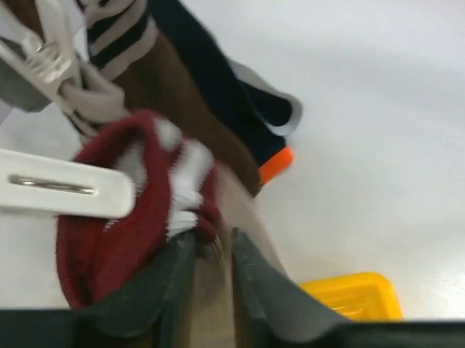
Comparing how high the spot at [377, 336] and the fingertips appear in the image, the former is lower.
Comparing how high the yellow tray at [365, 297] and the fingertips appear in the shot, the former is lower.
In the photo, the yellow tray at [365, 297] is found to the right of the gripper.
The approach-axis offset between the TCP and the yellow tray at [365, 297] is 8.8 centimeters.
